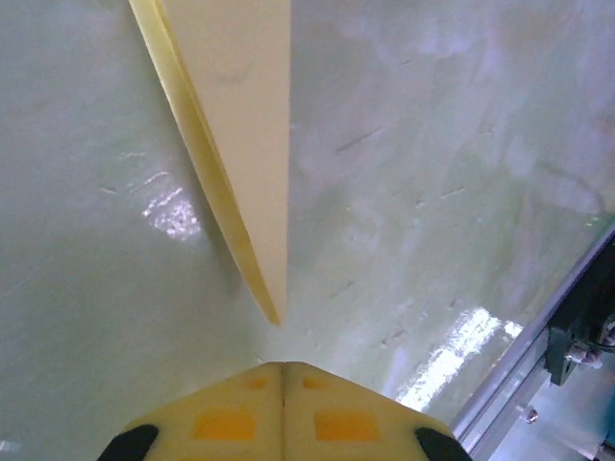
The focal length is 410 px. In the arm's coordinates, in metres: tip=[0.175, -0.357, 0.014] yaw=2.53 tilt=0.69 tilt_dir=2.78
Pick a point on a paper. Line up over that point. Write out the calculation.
Paper: at (217, 35)
Where the gripper would land: (272, 349)
Offset right in the picture ≈ -0.015 m
Offset up in the picture ≈ 0.067 m
Picture right, in the arm's axes = (cos(yaw), sin(yaw)) = (cos(2.53), sin(2.53)) = (-0.819, 0.574)
Picture up, in the arm's axes = (-sin(yaw), cos(yaw)) = (-0.574, -0.819)
Move = offset right × picture right + offset up × picture up = -0.015 × (-0.819, 0.574) + 0.067 × (-0.574, -0.819) = (-0.026, -0.063) m
Goal = tip + move = (0.175, -0.357) + (-0.026, -0.063) = (0.149, -0.420) m
Length of the move = √((-0.026)² + (-0.063)²) = 0.068 m
Lined up already (within 0.02 m)? 0.068 ≥ 0.02, so no
